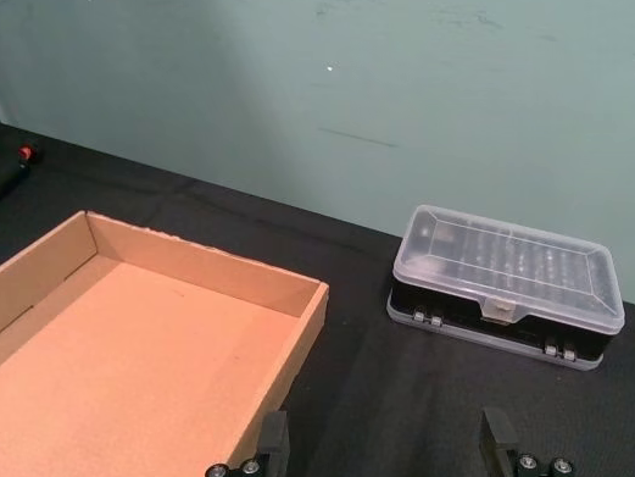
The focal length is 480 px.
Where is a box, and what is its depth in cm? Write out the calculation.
Pixel: (511, 287)
Edges: (396, 257), (622, 315)
Apparent size = sqrt((622 - 396)^2 + (315 - 257)^2) = 233 px
True size: about 15.3 cm
Depth = focal length * true size / apparent size = 480 * 15.3 / 233 = 31.5 cm
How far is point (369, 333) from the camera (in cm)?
34.6
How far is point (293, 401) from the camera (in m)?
0.297
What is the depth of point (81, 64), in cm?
77.7
